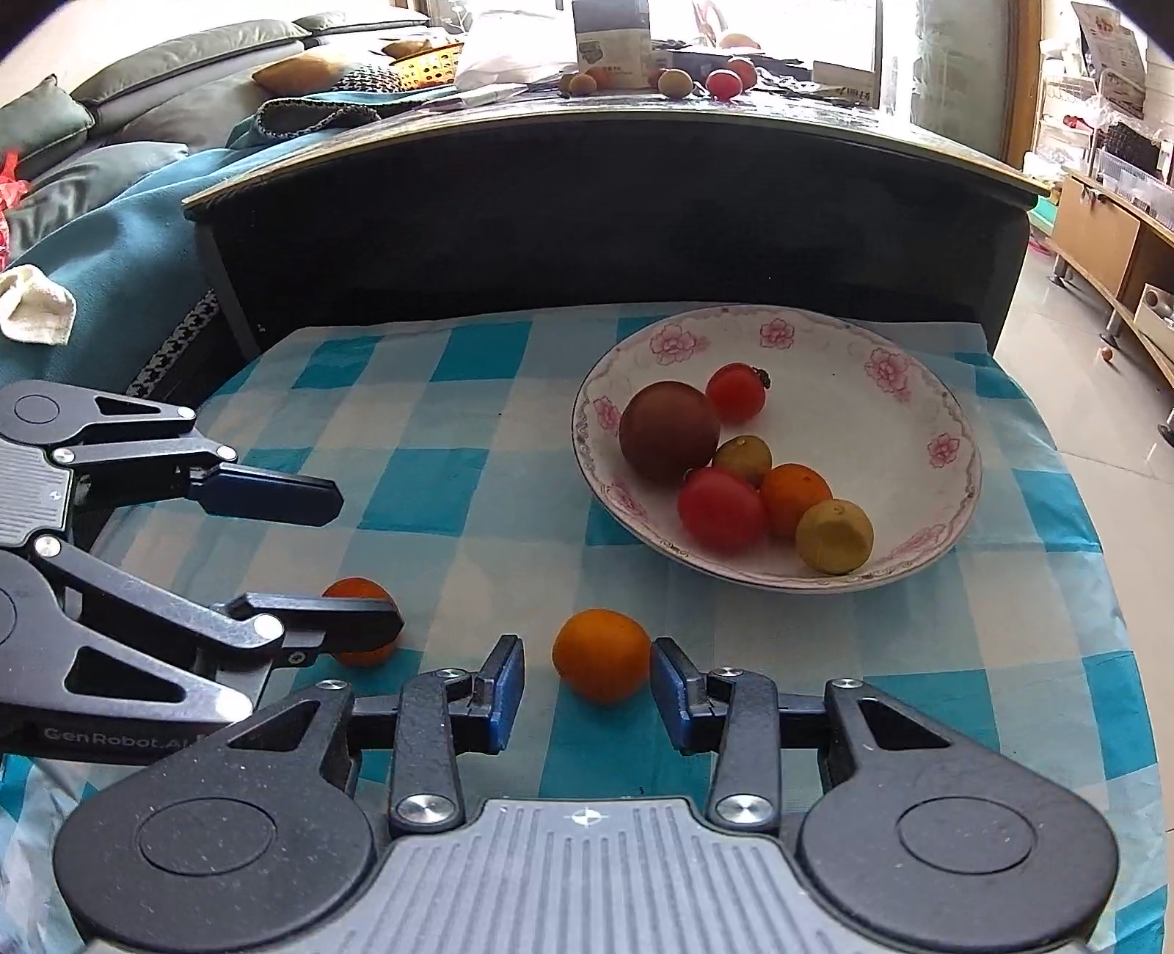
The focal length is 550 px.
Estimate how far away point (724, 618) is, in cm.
19.9
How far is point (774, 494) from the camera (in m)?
0.197
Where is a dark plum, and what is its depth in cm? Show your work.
Position in the image: (668, 434)
Edges: (627, 462), (710, 400)
Size in the image = √((710 - 627)² + (462 - 400)²) = 104 px
Actual size ≈ 4.3 cm
Depth = focal length × actual size / size in the image = 550 × 4.3 / 104 = 22.7 cm
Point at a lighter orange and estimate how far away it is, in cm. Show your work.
Position in the image: (602, 655)
Edges: (598, 704), (603, 608)
Size in the image = √((603 - 598)² + (704 - 608)²) = 96 px
Actual size ≈ 3.2 cm
Depth = focal length × actual size / size in the image = 550 × 3.2 / 96 = 18.3 cm
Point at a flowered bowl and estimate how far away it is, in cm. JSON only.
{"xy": [947, 448], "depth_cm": 20.5}
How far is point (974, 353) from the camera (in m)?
0.270
